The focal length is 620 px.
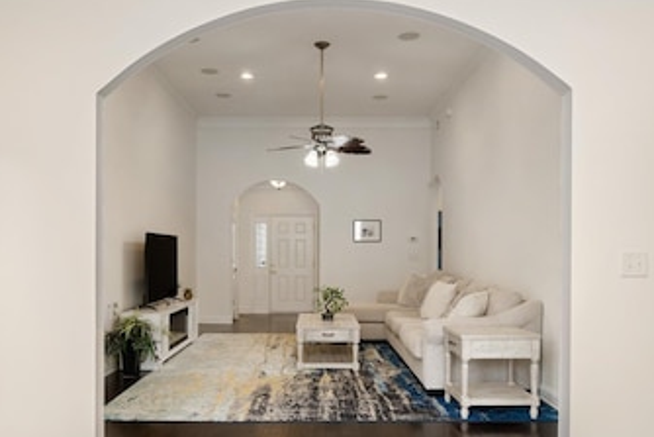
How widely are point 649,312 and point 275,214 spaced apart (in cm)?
937

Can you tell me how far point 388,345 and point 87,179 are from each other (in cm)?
534

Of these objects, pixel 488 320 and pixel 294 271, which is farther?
pixel 294 271

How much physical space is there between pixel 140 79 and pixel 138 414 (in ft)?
11.9

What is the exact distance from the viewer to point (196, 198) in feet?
32.3

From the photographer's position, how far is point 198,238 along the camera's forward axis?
32.4 ft

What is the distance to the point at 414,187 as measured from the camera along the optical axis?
32.6 ft

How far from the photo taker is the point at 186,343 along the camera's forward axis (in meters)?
7.62

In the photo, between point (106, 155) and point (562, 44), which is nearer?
point (562, 44)

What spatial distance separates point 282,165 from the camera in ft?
32.3

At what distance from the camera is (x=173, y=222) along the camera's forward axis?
329 inches

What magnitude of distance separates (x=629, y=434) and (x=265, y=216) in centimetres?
946

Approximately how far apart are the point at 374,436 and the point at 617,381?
1.66 m

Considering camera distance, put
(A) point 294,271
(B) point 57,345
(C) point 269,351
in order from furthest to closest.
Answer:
1. (A) point 294,271
2. (C) point 269,351
3. (B) point 57,345

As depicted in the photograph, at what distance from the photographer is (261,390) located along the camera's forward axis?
5.35 metres

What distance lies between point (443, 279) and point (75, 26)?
5719mm

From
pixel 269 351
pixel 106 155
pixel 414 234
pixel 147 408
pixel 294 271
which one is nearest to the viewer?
pixel 147 408

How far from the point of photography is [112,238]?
231 inches

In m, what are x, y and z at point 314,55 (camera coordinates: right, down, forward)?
(-0.14, -1.67, 6.49)

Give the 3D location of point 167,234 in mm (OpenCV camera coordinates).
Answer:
(-2086, 213, 7994)

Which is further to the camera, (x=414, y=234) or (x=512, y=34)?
(x=414, y=234)

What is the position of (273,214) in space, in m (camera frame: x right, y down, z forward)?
(-1.07, -0.06, 12.15)

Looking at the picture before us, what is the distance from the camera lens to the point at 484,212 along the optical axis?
6.93 m
